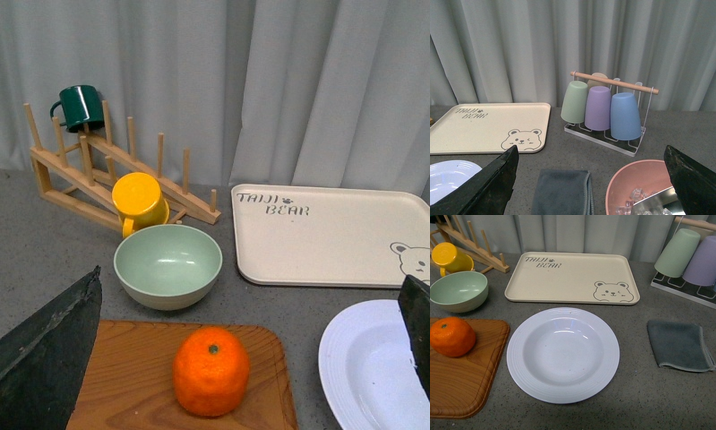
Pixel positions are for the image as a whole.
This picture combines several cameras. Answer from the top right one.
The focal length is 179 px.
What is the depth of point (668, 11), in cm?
56.3
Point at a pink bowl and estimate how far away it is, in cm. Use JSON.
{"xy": [644, 188], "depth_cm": 34.9}
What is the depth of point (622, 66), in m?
0.673
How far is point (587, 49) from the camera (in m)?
0.641
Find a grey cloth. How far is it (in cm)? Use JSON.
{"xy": [561, 193], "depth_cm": 37.2}
